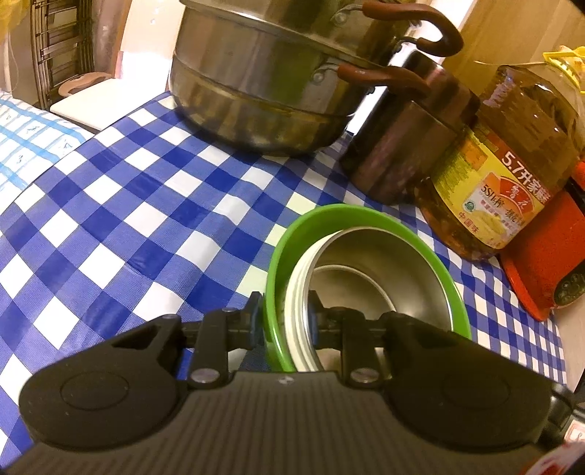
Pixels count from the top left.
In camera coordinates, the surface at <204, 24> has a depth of 202 mm.
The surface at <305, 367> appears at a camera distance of 104 mm.
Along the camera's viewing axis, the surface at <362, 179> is 349 mm out.
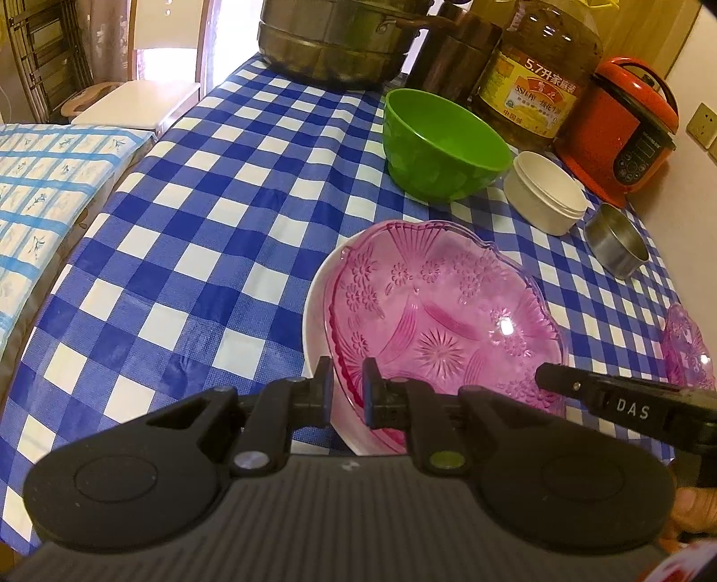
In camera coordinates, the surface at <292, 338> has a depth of 216 mm.
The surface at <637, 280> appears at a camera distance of 388 mm.
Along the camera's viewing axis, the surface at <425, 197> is 339 mm out.
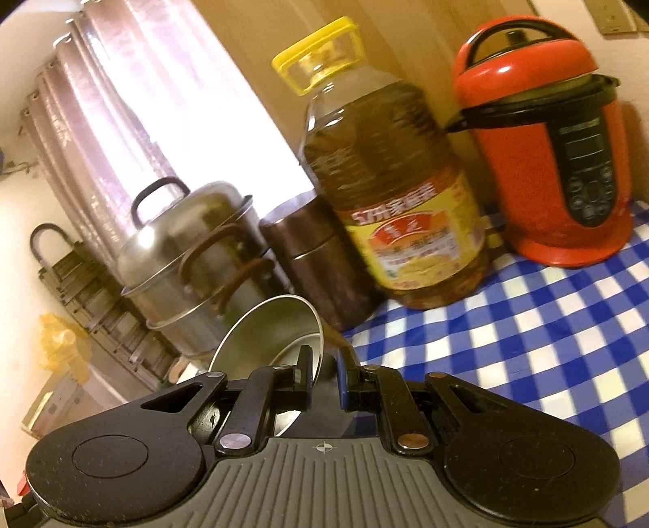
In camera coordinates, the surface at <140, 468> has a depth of 42 mm.
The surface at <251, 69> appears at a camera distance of 394 mm.
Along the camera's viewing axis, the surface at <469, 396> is 75 mm out.
